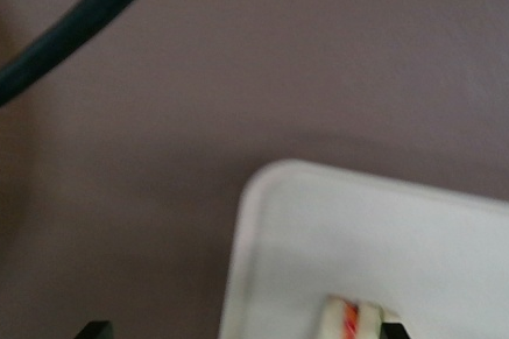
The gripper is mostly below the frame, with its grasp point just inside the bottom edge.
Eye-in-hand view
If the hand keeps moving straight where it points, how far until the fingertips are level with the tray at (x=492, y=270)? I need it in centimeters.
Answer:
9.9 centimeters
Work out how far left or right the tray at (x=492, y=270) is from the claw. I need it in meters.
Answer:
0.135 meters right
